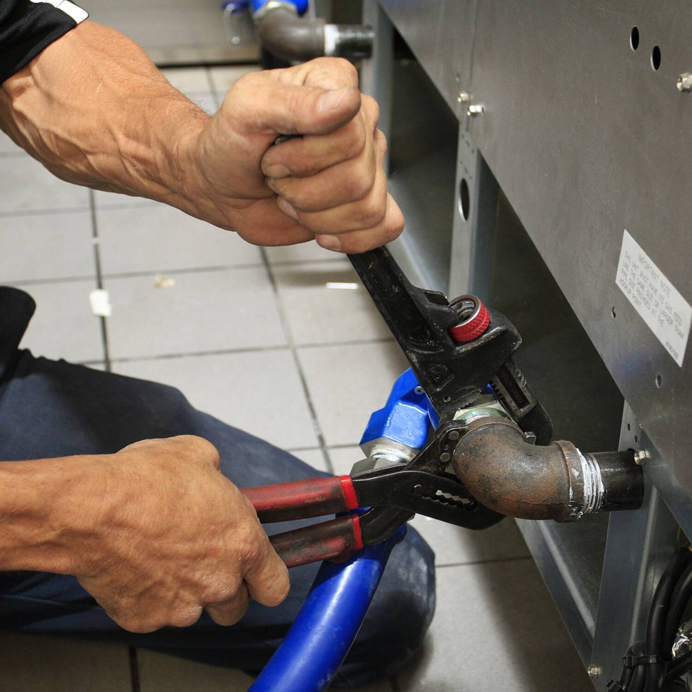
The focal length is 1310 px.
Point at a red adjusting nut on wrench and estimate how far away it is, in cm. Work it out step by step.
Location: (470, 319)
Edge pixels: (465, 343), (473, 295)
Apparent size = √((473 - 465)² + (343 - 295)²) = 49 px
Actual size ≈ 2.6 cm
Depth = focal length · actual size / apparent size = 1310 · 2.6 / 49 = 69.5 cm
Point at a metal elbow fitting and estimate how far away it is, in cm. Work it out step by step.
Location: (542, 474)
Edge pixels: (452, 457), (643, 493)
Apparent size = √((643 - 452)² + (493 - 457)²) = 194 px
Actual size ≈ 10.4 cm
Depth = focal length · actual size / apparent size = 1310 · 10.4 / 194 = 70.2 cm
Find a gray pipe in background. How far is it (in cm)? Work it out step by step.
Location: (308, 35)
Edge pixels: (256, 26), (371, 46)
Apparent size = √((371 - 256)² + (46 - 26)²) = 117 px
Actual size ≈ 11.7 cm
Depth = focal length · actual size / apparent size = 1310 · 11.7 / 117 = 131.0 cm
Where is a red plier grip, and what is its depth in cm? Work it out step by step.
Location: (304, 508)
Edge pixels: (243, 492), (362, 538)
Apparent size = √((362 - 243)² + (538 - 492)²) = 128 px
Actual size ≈ 7.3 cm
Depth = focal length · actual size / apparent size = 1310 · 7.3 / 128 = 74.7 cm
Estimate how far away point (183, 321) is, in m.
1.381
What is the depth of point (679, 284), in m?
0.635
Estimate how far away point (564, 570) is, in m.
0.849
